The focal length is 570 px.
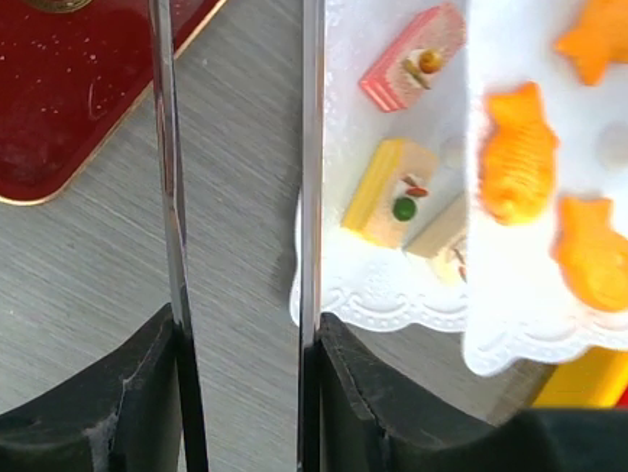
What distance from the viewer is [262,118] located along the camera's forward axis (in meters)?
0.35

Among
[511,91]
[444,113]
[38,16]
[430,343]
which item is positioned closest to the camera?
[511,91]

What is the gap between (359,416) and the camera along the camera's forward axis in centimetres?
7.6

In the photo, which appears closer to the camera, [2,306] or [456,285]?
[2,306]

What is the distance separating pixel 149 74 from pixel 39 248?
0.387 ft

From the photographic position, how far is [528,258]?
10.65 inches

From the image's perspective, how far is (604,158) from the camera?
28.5 cm

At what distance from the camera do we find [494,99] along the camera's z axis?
251 millimetres

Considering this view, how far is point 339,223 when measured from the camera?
37.7 centimetres

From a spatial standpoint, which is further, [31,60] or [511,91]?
[31,60]

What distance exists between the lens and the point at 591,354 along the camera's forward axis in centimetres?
44.8

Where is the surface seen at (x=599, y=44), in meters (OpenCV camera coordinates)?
(0.128, -0.086, 0.270)

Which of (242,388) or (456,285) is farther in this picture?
(456,285)

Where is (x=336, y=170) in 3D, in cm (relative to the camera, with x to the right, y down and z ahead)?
(1.4, -4.2, 37.0)

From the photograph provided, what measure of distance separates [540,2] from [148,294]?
25.5 cm

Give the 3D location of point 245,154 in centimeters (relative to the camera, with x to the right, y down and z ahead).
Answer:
(-4.3, -5.1, 35.2)

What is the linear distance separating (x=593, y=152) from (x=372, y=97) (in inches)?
5.49

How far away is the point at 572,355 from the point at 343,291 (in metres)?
0.14

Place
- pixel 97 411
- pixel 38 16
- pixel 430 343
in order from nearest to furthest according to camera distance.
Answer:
pixel 97 411, pixel 38 16, pixel 430 343

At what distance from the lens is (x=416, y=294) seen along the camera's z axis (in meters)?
0.40

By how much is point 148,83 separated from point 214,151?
0.06 m

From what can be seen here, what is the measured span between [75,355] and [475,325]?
22.7 cm

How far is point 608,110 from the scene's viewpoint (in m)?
0.28
